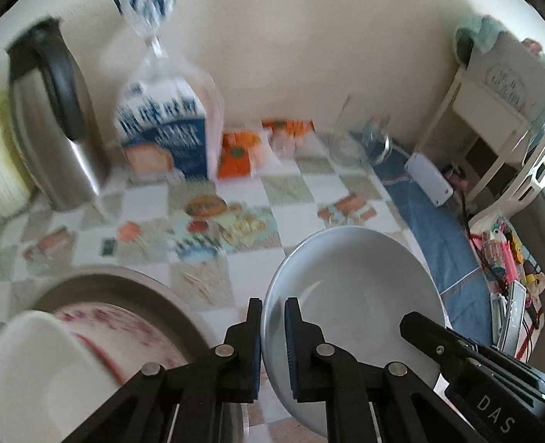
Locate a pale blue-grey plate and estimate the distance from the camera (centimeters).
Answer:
(352, 288), 15.1 centimeters

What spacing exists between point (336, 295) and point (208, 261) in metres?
0.15

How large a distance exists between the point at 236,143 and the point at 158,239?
17.1cm

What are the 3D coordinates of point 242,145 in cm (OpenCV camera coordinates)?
(-4.2, -10.8, 32.3)

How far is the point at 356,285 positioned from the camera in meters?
0.15

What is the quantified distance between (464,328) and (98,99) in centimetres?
70.5

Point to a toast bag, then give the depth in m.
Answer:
(164, 133), 0.241 m

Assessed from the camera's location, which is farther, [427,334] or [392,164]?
[392,164]

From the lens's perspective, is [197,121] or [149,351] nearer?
[149,351]

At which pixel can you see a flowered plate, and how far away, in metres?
(117, 326), 0.153 metres

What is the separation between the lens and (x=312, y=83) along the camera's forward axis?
0.39m

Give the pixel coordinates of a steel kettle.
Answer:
(52, 133)

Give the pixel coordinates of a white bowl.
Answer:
(41,365)

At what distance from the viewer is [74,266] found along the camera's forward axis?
0.685 feet

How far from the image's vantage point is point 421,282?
134 millimetres

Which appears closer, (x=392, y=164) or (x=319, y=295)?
(x=319, y=295)

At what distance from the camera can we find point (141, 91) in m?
0.20

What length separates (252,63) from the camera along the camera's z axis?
335mm

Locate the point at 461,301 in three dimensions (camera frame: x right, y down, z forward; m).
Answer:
(0.309, 0.120, 0.277)

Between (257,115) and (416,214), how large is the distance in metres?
0.34

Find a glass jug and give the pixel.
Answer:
[364,142]

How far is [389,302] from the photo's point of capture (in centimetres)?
14.5

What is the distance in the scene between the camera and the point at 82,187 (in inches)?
9.92
